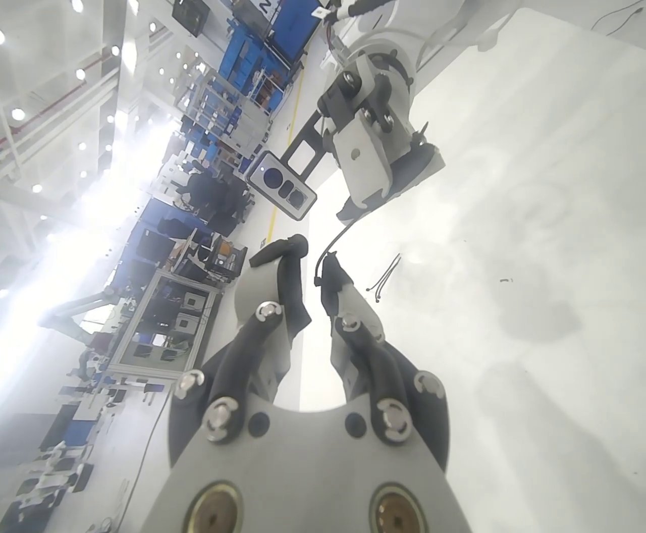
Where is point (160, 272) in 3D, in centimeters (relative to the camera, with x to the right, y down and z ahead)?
(-196.3, 10.5, 295.0)

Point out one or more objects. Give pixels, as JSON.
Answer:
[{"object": "thin black plastic zip tie", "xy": [334, 240]}]

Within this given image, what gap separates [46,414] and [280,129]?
24.353 feet

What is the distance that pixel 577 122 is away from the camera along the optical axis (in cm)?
27.7

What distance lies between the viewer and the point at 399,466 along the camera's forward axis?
5.2cm

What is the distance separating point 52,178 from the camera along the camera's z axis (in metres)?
5.05

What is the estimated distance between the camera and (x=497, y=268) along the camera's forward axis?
28.2cm

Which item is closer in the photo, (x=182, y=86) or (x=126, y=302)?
(x=126, y=302)

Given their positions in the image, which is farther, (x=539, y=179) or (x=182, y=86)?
(x=182, y=86)

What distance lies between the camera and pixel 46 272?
4.67 meters

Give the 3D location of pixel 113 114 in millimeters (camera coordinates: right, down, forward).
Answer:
(-4676, -3571, 5353)

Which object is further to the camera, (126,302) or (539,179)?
(126,302)

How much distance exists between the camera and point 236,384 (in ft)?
0.23

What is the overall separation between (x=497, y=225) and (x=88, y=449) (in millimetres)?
7535

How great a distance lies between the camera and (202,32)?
4.91 m

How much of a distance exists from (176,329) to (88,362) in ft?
6.20

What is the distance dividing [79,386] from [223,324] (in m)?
4.59

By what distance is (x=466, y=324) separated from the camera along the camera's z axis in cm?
28.4
